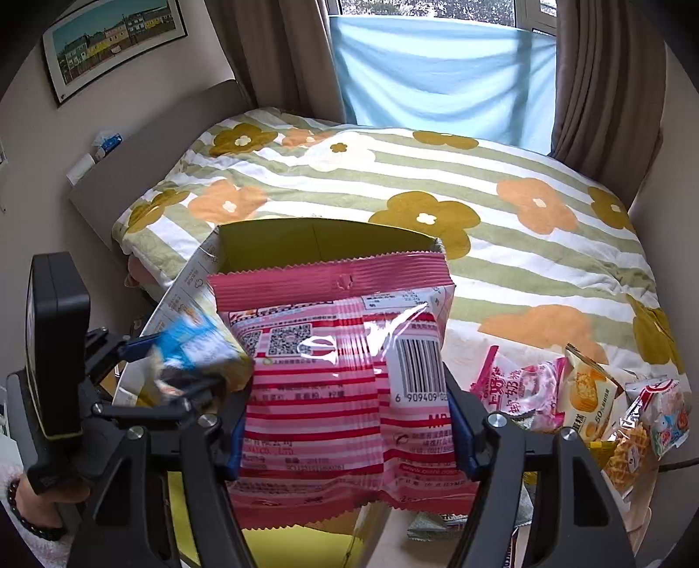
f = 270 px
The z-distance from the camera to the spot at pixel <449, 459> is 6.9 cm.
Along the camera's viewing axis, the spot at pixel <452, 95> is 95.7 cm out.
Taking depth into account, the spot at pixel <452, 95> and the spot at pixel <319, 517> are 148.0 cm apart.
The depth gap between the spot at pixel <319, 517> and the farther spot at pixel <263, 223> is 19.7 cm.
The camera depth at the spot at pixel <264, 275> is 10.9 cm.
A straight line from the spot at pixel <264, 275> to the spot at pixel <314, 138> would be 117.4 cm long.
